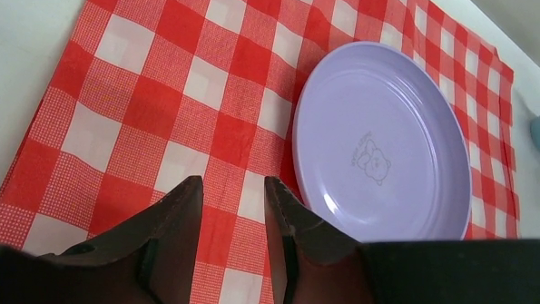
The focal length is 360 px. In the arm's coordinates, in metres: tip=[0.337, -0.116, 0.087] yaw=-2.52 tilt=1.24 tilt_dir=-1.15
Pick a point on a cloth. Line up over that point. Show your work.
Cloth: pixel (208, 22)
Where the gripper would land: (176, 205)
Error right in the picture: about 0.014 m
Error up in the picture: about 0.131 m
Picture right, in the arm's axes = (cos(yaw), sin(yaw)) = (cos(-2.52), sin(-2.52)) = (-0.813, -0.582)
Picture up, in the arm's axes = (-sin(yaw), cos(yaw)) = (0.582, -0.813)
Move = error right * picture right + error up * picture up = 0.014 * (-0.813, -0.582) + 0.131 * (0.582, -0.813) = (0.065, -0.115) m
New position = tip + move = (0.337, -0.116) + (0.065, -0.115) = (0.402, -0.231) m
Length of the move = sqrt(0.065^2 + (-0.115)^2) = 0.132 m
Lined up to begin with (within 0.02 m)? 0.132 >= 0.02, so no
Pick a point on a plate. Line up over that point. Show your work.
Plate: pixel (381, 161)
Where the gripper would land: (176, 205)
Error right in the picture: about 0.183 m
Error up in the picture: about 0.049 m
Picture right, in the arm's axes = (cos(yaw), sin(yaw)) = (cos(-2.52), sin(-2.52)) = (-0.813, -0.582)
Picture up, in the arm's axes = (-sin(yaw), cos(yaw)) = (0.582, -0.813)
Move = error right * picture right + error up * picture up = 0.183 * (-0.813, -0.582) + 0.049 * (0.582, -0.813) = (-0.120, -0.146) m
New position = tip + move = (0.337, -0.116) + (-0.120, -0.146) = (0.217, -0.262) m
Length of the move = sqrt((-0.120)^2 + (-0.146)^2) = 0.189 m
Lined up to begin with (within 0.02 m)? 0.189 >= 0.02, so no
